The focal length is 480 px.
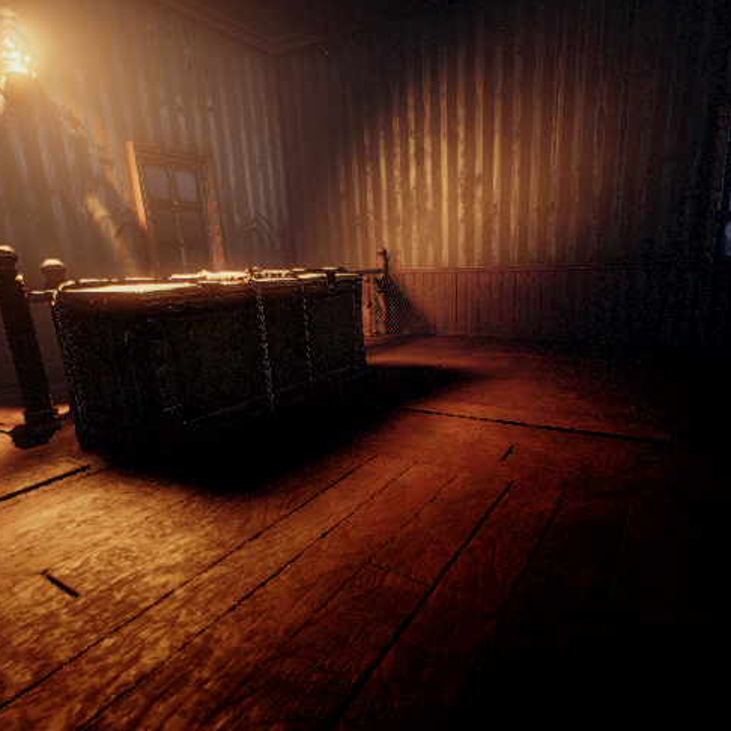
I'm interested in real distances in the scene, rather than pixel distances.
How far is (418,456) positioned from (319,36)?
627 centimetres

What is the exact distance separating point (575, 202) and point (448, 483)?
4347 millimetres

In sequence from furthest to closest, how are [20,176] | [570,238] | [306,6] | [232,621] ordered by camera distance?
[306,6] → [570,238] → [20,176] → [232,621]

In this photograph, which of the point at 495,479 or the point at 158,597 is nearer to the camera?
the point at 158,597

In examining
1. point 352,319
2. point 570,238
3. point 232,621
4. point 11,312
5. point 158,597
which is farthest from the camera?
point 570,238

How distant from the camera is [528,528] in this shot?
1750 mm

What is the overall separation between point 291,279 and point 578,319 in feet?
11.6

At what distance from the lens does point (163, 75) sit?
577cm

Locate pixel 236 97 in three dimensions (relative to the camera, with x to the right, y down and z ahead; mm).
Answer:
(-1632, -3459, 6624)

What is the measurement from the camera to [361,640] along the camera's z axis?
4.21 feet

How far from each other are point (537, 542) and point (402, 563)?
50cm

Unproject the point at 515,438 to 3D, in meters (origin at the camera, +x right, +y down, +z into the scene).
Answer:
(0.86, 0.42, 2.65)

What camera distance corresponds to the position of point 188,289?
2.84 metres

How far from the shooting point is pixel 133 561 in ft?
5.72

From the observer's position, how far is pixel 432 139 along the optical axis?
605 cm

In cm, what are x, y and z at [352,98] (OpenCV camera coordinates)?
(-13, -347, 656)

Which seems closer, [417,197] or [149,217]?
[149,217]

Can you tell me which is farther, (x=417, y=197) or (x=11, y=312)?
(x=417, y=197)

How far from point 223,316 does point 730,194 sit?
15.4m

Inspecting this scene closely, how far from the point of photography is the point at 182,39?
5946 mm

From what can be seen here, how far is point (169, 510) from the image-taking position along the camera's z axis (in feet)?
6.90

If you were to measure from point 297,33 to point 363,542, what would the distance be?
7121mm

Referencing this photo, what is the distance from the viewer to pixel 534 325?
574cm
